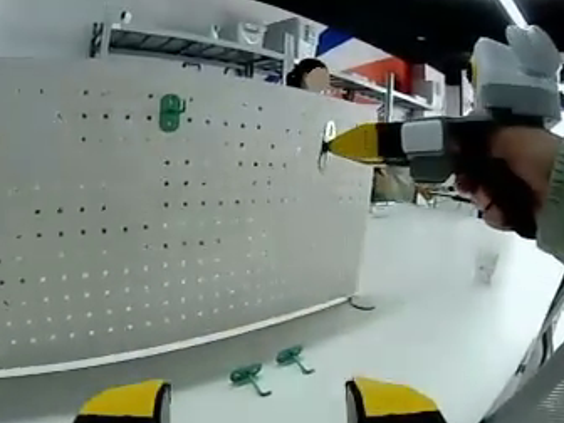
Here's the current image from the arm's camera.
am i right that the white perforated mounting plate seen at (131, 219) is further from camera than the spot at pixel (59, 167)
True or false? True.
am i right that the spot at pixel (489, 309) is further from camera than the spot at pixel (126, 383)
True or false? True.
am i right that the spot at pixel (237, 109) is further from camera than the spot at pixel (457, 225)
True or false? False.
